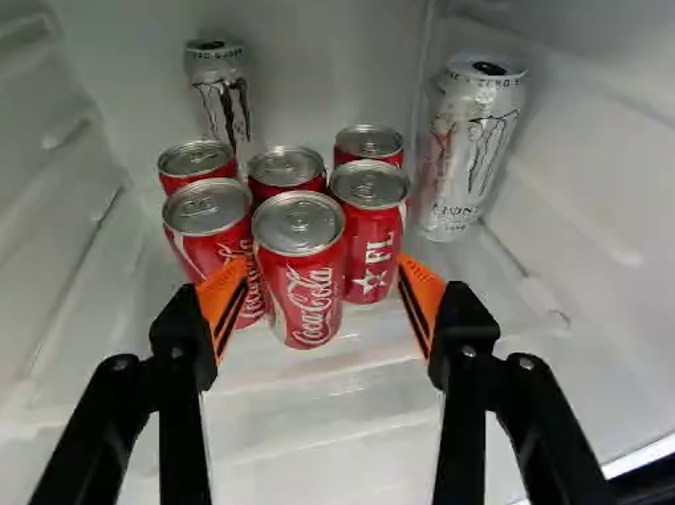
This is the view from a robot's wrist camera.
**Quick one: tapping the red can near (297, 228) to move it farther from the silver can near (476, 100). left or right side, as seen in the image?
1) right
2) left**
1

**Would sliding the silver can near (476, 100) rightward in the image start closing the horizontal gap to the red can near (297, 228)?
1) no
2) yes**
1

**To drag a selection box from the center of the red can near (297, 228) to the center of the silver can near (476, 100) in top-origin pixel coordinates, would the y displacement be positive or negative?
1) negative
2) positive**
1

